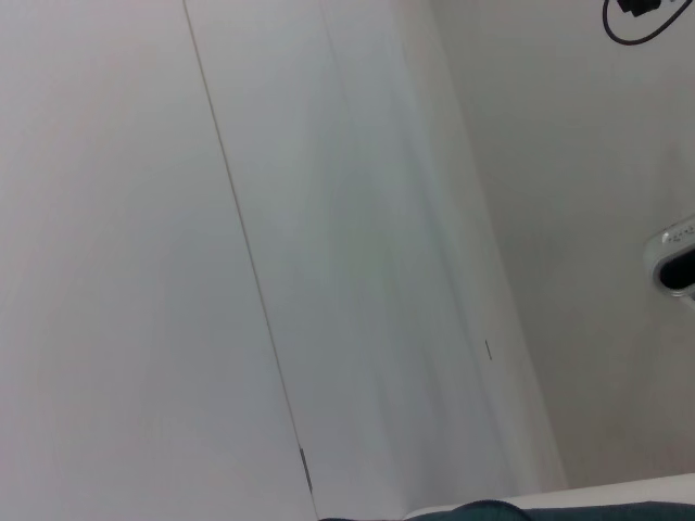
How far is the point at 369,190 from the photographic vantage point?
1.018 m

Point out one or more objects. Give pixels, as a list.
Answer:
- bag [478,510]

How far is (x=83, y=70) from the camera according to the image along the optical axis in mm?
551

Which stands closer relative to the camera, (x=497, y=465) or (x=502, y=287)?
(x=497, y=465)

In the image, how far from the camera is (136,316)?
52.8 centimetres

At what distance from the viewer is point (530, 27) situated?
167.2 cm

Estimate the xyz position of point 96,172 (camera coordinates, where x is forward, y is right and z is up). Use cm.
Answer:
(53.3, -19.5, 7.3)

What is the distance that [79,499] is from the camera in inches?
17.47

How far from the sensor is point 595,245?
1607 mm

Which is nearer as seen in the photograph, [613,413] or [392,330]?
[392,330]

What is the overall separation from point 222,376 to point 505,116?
51.69 inches

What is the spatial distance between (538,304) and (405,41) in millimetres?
724

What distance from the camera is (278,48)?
872 mm

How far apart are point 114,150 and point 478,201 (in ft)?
3.974

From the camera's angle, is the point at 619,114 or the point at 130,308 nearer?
the point at 130,308

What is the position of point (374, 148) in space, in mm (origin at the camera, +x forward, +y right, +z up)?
(1080, 55, 189)

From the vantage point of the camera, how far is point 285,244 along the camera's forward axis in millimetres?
755

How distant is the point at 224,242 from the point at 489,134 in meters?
1.219
